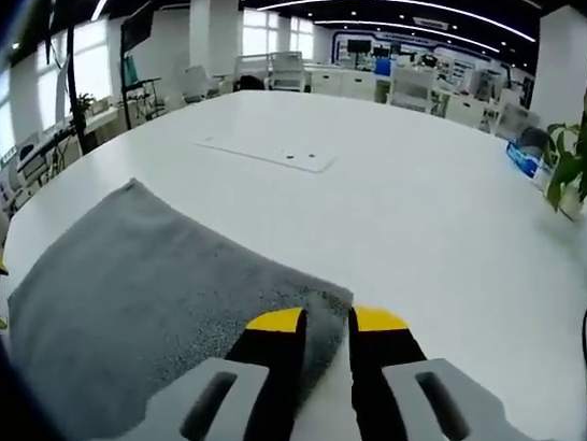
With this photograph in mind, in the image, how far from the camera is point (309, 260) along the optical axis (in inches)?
7.46

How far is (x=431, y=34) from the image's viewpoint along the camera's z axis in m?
3.717

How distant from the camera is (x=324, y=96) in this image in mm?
767

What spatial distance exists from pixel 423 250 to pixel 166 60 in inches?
208.63

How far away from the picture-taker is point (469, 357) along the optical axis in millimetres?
104

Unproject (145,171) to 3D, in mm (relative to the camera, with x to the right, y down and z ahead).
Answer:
(-264, -80, 335)

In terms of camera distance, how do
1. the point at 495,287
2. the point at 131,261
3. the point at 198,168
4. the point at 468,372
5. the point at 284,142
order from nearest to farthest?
1. the point at 468,372
2. the point at 495,287
3. the point at 131,261
4. the point at 198,168
5. the point at 284,142

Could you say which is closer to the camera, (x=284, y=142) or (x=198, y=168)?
(x=198, y=168)

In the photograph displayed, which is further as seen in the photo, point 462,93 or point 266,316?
point 462,93

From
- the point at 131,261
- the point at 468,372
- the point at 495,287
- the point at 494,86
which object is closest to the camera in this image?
the point at 468,372

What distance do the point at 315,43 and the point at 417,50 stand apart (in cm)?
287.7

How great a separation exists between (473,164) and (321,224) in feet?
1.184

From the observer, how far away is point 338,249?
19.8 cm

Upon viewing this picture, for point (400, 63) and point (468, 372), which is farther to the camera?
point (400, 63)

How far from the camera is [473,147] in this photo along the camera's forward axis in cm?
40.9

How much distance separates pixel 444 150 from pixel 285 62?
2.677 metres

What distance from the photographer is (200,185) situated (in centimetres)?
28.8

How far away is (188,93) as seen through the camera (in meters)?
2.871

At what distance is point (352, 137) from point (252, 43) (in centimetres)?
570.8

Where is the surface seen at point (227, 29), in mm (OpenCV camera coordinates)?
(-1436, -3614, 3120)

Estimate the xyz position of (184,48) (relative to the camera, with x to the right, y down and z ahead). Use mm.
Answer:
(-2503, -3561, 3436)

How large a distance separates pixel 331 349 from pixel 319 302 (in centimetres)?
3.6

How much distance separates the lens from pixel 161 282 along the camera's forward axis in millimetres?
171
